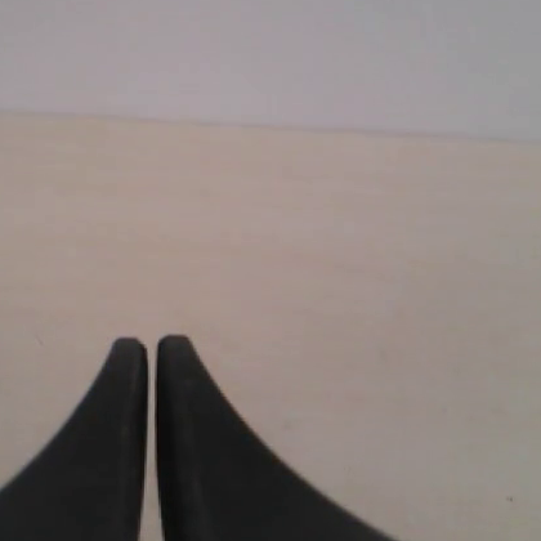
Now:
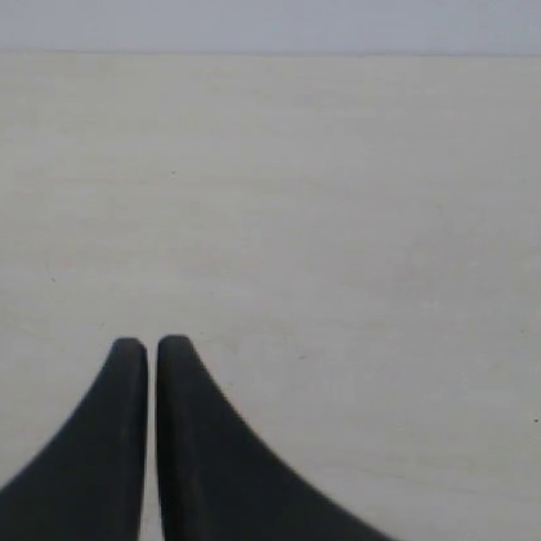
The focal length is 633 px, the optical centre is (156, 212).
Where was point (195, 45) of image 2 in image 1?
[185, 113]
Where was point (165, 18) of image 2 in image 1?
[158, 87]
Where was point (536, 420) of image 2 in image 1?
[509, 495]
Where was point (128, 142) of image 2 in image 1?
[118, 205]
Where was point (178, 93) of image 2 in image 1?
[168, 158]
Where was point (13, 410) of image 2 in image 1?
out of view
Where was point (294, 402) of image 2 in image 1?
hidden
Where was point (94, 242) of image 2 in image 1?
[81, 303]
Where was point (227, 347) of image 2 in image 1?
hidden
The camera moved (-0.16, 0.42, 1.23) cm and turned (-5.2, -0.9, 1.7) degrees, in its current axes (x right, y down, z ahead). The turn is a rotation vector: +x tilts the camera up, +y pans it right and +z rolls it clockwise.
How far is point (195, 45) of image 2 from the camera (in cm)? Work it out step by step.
Match in image 1: (185, 113)
Lens distortion: small
With the camera's turn undone = (185, 113) rotated by (5.2, 0.9, -1.7) degrees = (192, 52)
Parallax in y = 52 - 45 = 7 px, too small to triangulate
Estimated depth ≈ 66.3 cm
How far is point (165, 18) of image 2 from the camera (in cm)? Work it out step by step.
Match in image 1: (158, 87)
Lens distortion: small
With the camera's turn undone = (158, 87) rotated by (5.2, 0.9, -1.7) degrees = (163, 26)
Parallax in y = 26 - 18 = 8 px, too small to triangulate
Estimated depth ≈ 65.0 cm
